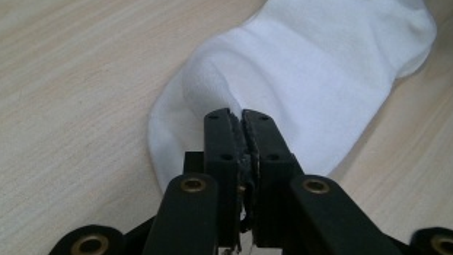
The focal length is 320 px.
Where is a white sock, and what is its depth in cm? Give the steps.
Pixel: (305, 66)
Edges: (244, 25), (350, 147)
Size in the image = √((350 - 244)² + (147 - 25)²) = 162 px
Actual size ≈ 8.0 cm
Depth = focal length · actual size / size in the image = 320 · 8.0 / 162 = 15.8 cm
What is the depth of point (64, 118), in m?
0.137
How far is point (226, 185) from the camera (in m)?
0.077
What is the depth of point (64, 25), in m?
0.160
